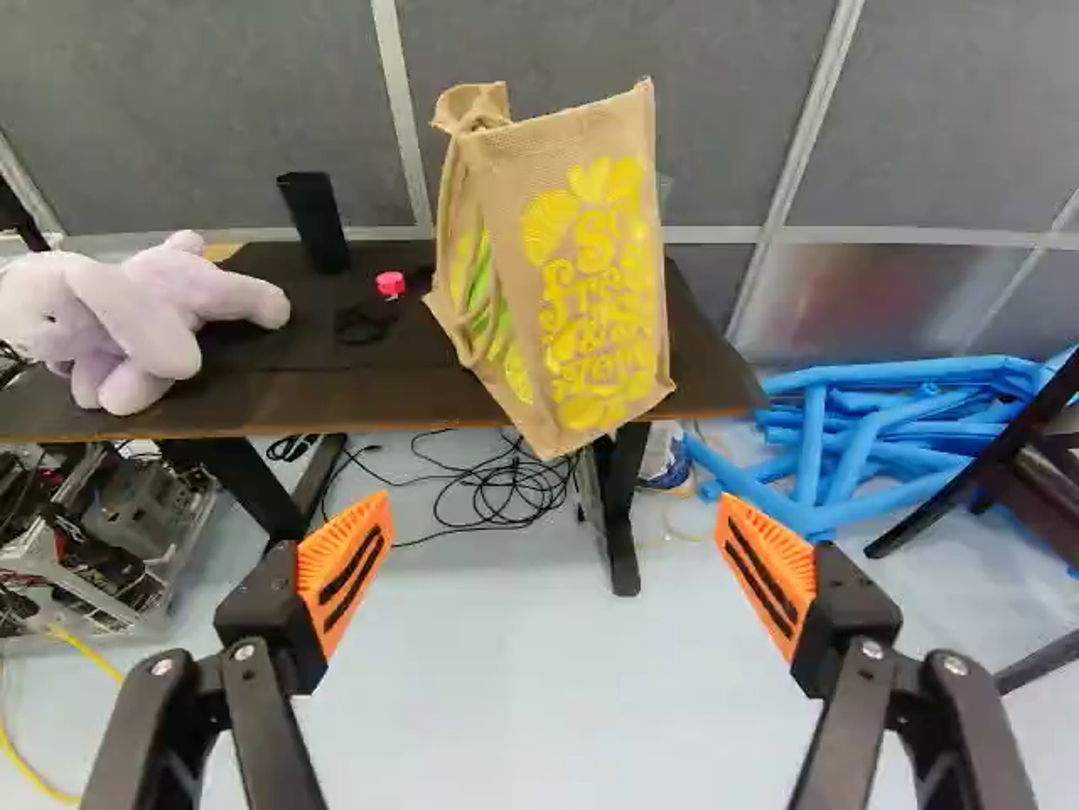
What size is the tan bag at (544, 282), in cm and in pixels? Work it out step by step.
Actual size ≈ 34.8 cm
Opposite edges: (532, 119), (557, 457)
Size in the image = √((557 − 532)² + (457 − 119)²) = 339 px
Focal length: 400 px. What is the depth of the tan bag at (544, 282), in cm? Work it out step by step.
Depth = focal length × actual size ÷ size in the image = 400 × 34.8 ÷ 339 = 41.1 cm
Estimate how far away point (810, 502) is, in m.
1.045
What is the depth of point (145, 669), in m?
0.099
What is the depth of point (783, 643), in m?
0.129
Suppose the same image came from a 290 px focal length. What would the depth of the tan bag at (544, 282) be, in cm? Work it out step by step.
Depth = focal length × actual size ÷ size in the image = 290 × 34.8 ÷ 339 = 29.8 cm
